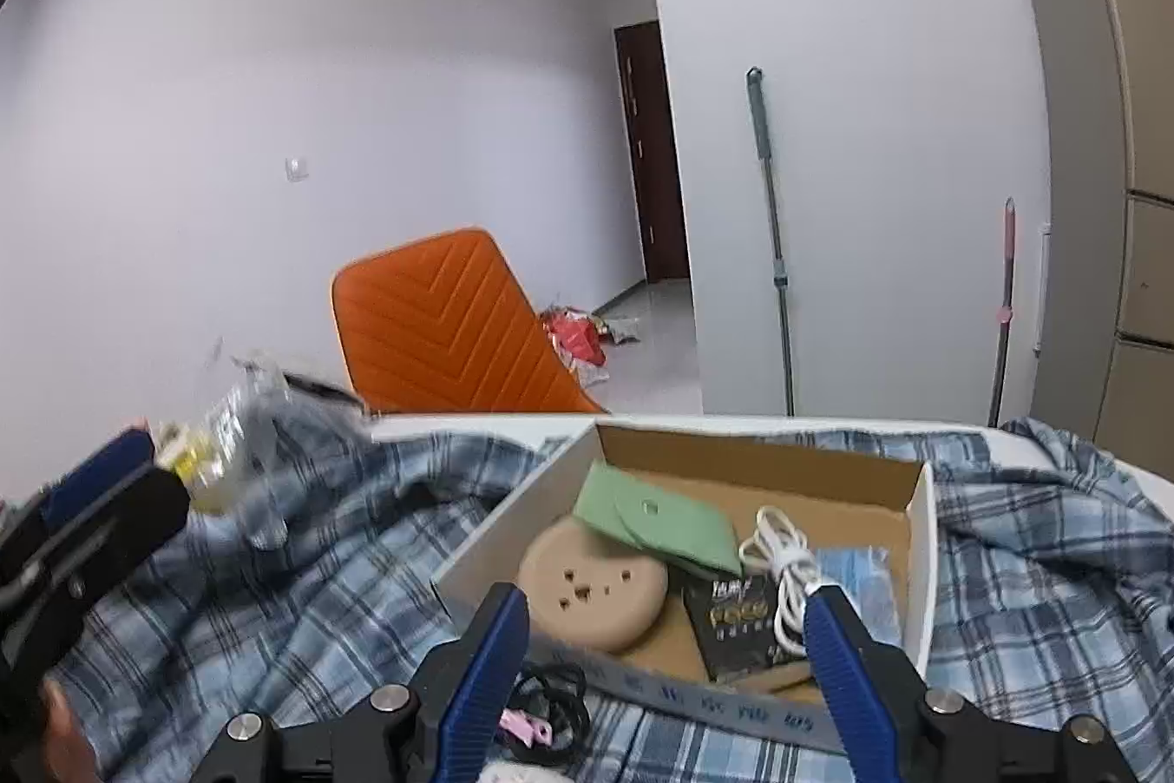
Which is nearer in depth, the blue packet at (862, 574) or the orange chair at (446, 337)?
blue packet
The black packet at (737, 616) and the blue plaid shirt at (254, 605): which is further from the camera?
blue plaid shirt
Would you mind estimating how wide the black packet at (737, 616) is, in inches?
1.5
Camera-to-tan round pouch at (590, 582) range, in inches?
10.8
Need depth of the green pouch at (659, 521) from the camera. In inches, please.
11.5
